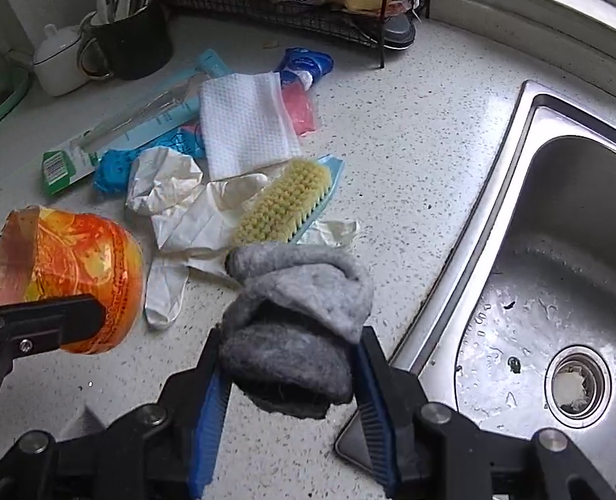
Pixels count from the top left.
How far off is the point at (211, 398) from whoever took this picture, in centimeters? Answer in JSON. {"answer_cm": 9.0}
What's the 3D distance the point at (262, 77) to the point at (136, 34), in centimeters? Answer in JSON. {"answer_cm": 18.3}
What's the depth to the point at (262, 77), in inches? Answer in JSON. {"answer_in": 13.2}
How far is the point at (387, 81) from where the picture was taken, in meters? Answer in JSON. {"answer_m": 0.377}
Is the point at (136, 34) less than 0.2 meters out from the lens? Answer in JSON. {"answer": false}
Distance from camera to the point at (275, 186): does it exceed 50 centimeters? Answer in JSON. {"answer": false}
